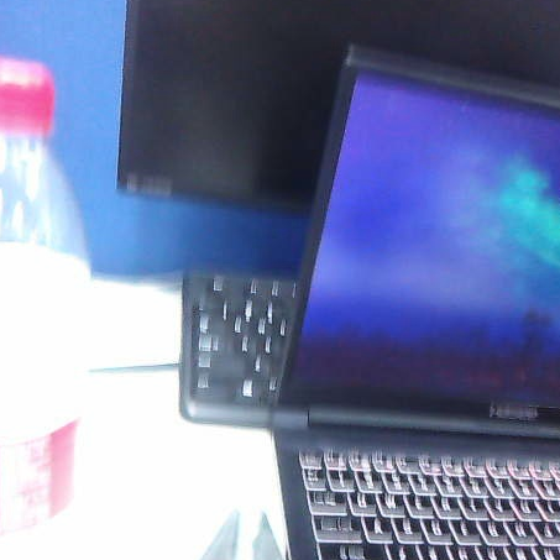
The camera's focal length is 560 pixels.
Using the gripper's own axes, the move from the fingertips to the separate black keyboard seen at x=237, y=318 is 47 millimetres to the left, 165 millimetres down and 327 millimetres forward.
